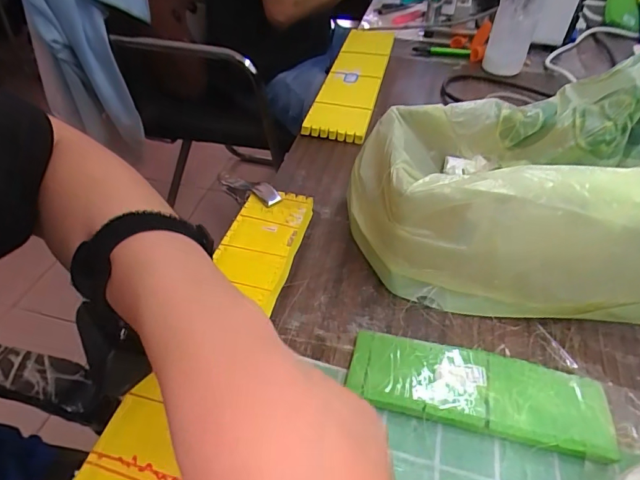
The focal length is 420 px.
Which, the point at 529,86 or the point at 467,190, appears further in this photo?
the point at 529,86

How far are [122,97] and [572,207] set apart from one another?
0.931 meters

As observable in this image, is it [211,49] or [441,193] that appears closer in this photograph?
[441,193]

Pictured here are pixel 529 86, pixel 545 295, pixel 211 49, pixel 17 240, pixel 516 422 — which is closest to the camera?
pixel 17 240

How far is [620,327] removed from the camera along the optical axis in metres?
0.353

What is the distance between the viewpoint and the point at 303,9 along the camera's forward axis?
855 millimetres

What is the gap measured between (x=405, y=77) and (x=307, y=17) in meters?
0.329

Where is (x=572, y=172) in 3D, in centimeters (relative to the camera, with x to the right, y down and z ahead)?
(18.4, -4.9, 30.9)

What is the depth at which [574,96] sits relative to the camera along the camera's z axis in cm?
41.1

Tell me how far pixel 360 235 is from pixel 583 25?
0.739m

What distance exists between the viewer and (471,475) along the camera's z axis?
10.83 inches

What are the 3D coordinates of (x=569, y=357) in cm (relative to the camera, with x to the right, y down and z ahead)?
(19.8, 9.3, 33.6)

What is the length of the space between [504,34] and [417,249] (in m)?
0.503

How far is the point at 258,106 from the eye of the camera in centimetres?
92.6

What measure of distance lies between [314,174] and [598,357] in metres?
0.327

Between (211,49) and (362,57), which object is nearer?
(362,57)

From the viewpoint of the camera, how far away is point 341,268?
0.399 meters

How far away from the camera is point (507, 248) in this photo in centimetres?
31.9

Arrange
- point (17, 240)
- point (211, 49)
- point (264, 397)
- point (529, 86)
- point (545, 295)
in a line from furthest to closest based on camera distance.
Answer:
point (211, 49)
point (529, 86)
point (545, 295)
point (17, 240)
point (264, 397)

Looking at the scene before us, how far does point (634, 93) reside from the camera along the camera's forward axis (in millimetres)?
374

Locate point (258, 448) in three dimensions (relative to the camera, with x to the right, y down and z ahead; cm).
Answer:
(-2.3, 7.9, 16.0)

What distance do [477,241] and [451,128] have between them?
132mm

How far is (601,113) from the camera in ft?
1.278
